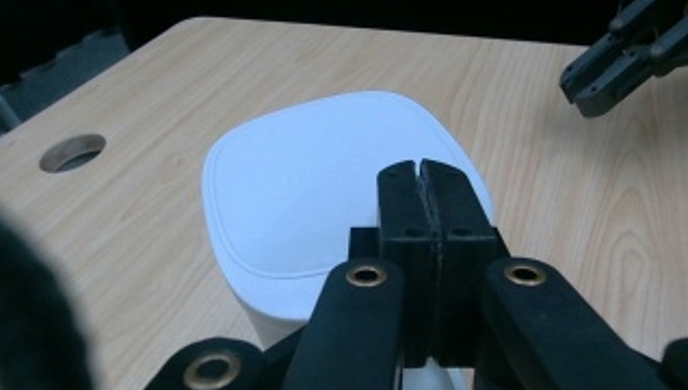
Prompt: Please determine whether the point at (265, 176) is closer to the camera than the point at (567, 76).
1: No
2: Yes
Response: 2

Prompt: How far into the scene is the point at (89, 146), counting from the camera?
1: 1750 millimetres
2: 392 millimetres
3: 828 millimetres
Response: 2

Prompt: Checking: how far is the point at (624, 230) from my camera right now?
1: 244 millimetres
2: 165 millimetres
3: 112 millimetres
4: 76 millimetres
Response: 1

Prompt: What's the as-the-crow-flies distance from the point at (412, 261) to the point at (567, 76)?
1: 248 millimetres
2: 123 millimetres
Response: 1

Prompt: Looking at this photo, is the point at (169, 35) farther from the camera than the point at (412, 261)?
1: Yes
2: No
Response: 1

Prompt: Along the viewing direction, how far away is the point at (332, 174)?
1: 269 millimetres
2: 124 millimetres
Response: 2

